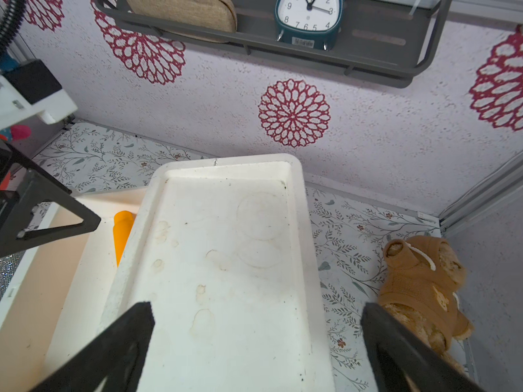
1. Work out how much the end effector should move sideways and vertically to point at the shelf clock seen at (307, 20).
Right 0.062 m; up 0.146 m
2. After going 0.19 m forward, am I still short of the shelf clock seen at (307, 20)? True or false?
True
